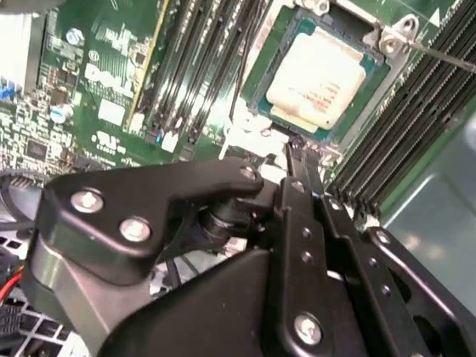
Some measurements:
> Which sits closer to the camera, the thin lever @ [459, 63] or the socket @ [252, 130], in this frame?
The thin lever.
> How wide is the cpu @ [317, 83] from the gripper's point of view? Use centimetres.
Approx. 4.2 centimetres.
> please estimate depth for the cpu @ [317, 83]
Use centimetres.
Approx. 17.6 centimetres.
